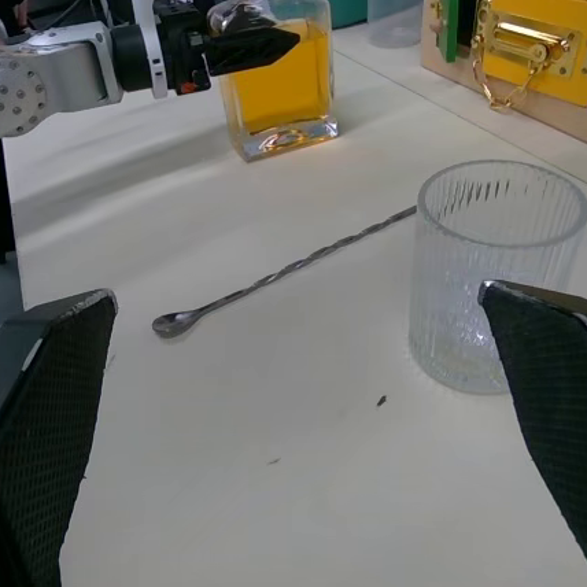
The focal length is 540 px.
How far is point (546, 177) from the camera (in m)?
0.240
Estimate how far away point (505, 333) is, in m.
0.096
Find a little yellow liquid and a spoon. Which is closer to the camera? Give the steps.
Little yellow liquid: at (283, 93), depth: about 43.5 cm
Spoon: at (173, 324), depth: about 32.0 cm
Comparison: 32.0 < 43.5
Closer: spoon
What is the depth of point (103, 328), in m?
0.097
